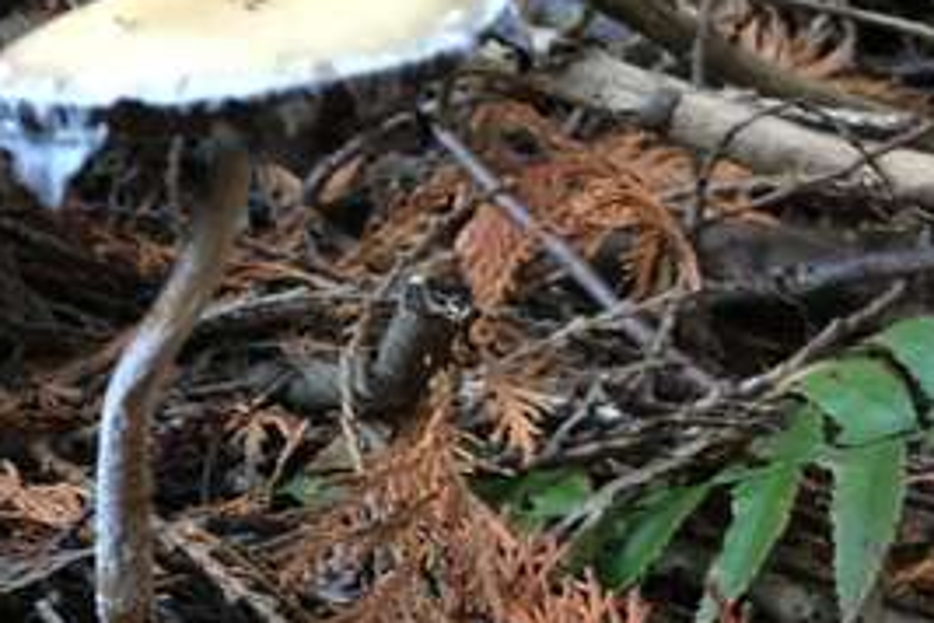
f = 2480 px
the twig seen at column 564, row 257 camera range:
0.417 metres
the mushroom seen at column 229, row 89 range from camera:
0.276 metres
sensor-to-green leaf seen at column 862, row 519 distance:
0.341 metres
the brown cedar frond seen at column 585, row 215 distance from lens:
0.412 metres
